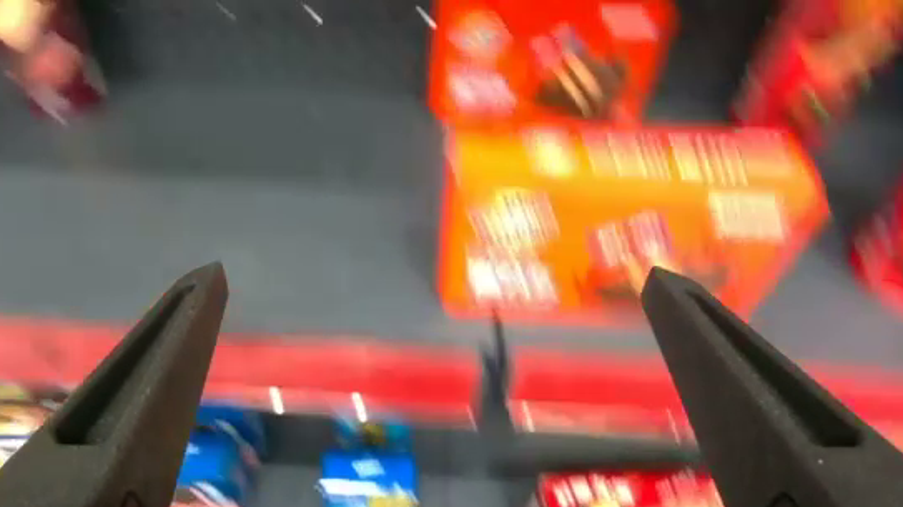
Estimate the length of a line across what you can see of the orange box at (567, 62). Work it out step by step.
Real span ≈ 19.5 cm
Endpoints: (431, 62), (661, 62)
Span in the image = 661 − 431 = 230 px
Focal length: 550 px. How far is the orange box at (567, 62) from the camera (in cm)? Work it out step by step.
Depth = focal length × real span ÷ span in the image = 550 × 19.5 ÷ 230 = 46.6 cm
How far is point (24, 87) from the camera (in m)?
0.433
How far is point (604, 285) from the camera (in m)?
0.323
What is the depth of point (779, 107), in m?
0.448
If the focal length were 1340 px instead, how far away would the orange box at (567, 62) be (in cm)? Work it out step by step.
Depth = focal length × real span ÷ span in the image = 1340 × 19.5 ÷ 230 = 113.6 cm
